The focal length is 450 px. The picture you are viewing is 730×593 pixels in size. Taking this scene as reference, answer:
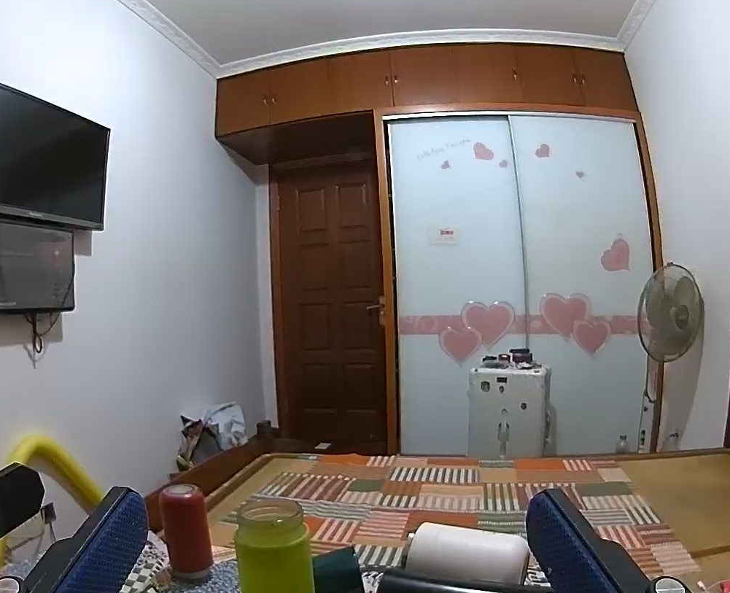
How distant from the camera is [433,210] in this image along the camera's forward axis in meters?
2.364

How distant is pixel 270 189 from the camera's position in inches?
124.52

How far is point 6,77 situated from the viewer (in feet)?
3.384

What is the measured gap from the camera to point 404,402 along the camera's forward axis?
92.61 inches

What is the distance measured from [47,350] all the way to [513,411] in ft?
6.124

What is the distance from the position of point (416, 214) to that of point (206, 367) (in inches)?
55.47

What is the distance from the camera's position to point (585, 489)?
3.673ft

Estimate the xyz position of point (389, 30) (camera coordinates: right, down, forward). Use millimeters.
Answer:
(162, -1566, 2312)

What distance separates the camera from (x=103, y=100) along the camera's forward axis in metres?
1.566

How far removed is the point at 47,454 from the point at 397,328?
1.765 meters

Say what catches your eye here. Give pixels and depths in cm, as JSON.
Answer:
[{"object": "TV", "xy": [28, 151], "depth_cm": 111.0}, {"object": "bed", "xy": [495, 490], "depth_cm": 117.4}, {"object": "wardrobe", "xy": [517, 293], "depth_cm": 224.9}, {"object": "fan", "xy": [670, 315], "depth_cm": 159.3}, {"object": "small box", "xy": [340, 581], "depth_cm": 40.0}, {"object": "door", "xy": [338, 308], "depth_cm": 303.3}]

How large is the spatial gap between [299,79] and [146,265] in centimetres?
144.6

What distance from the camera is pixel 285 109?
249.8 cm

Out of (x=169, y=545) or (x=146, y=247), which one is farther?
(x=146, y=247)

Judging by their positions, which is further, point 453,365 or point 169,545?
point 453,365

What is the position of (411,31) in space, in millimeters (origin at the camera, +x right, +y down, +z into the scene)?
(293, -1578, 2329)

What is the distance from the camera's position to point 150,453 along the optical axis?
176.4 cm

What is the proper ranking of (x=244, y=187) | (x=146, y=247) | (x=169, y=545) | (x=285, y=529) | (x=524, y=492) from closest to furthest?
(x=285, y=529)
(x=169, y=545)
(x=524, y=492)
(x=146, y=247)
(x=244, y=187)
